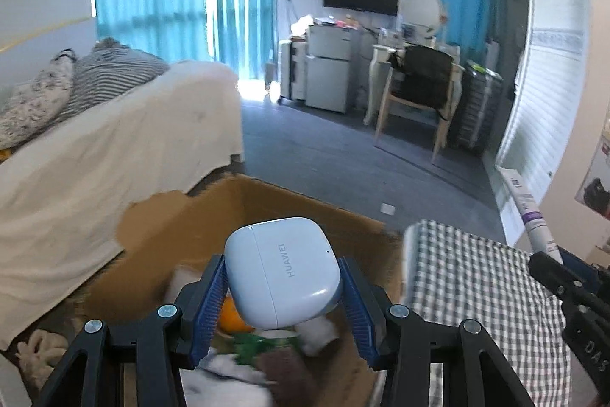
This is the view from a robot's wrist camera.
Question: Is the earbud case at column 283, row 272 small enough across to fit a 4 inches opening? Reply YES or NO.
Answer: YES

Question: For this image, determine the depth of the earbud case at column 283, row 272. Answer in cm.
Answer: about 10.1 centimeters

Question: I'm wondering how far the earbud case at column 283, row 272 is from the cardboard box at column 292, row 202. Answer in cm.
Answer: about 23.4 centimeters

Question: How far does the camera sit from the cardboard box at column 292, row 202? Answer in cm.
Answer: about 33.4 centimeters

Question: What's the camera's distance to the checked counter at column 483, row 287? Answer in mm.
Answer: about 313 millimeters

